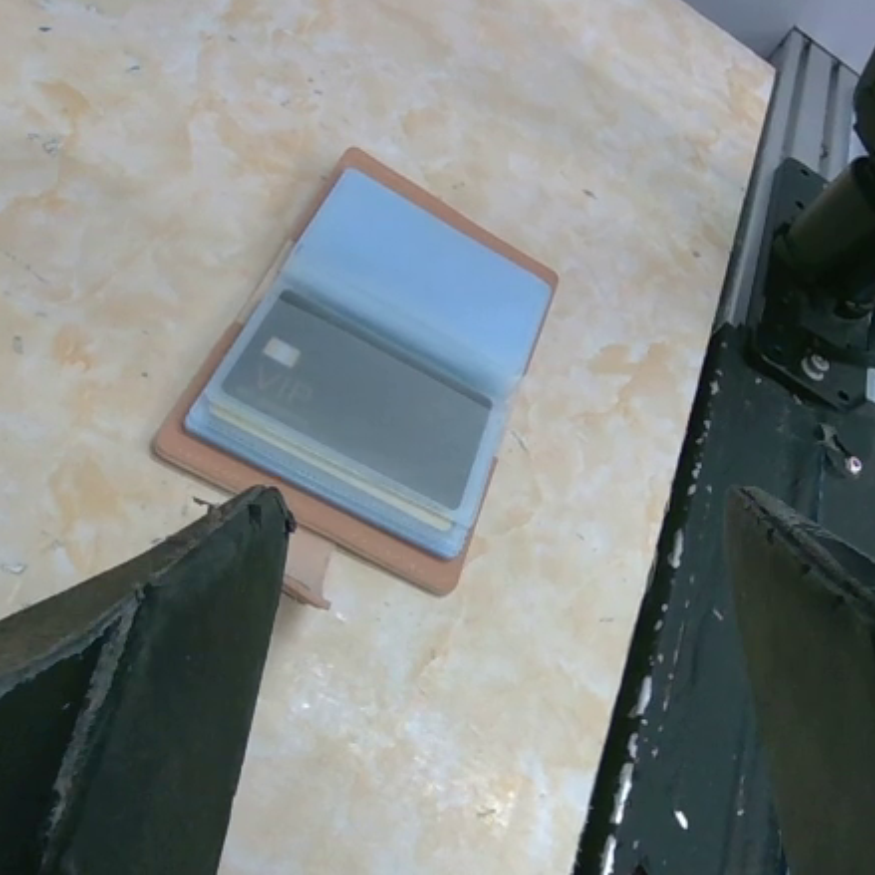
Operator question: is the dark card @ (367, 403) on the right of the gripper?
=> no
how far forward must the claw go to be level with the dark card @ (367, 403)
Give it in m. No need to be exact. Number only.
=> 0.10
